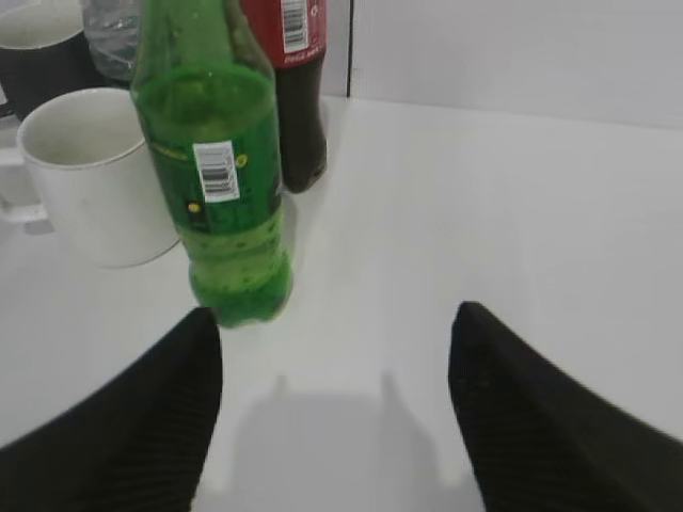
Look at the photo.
Which of the white mug seen at (81, 146) or the black mug seen at (46, 61) sits with a smaller gap to the image's upper border? Return JSON.
Answer: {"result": "the black mug"}
In a top-to-bottom list of what's in the photo, would the white mug seen at (81, 146) be placed after the black mug seen at (46, 61)? Return JSON.
Answer: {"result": "yes"}
Could the gripper sweep through the whole right half of the photo and hit the black mug seen at (46, 61)? Return JSON.
Answer: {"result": "no"}
Compared with panning left, does panning the camera right carry more or less chance of the white mug seen at (81, 146) blocking the middle of the view? Return JSON.
Answer: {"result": "less"}
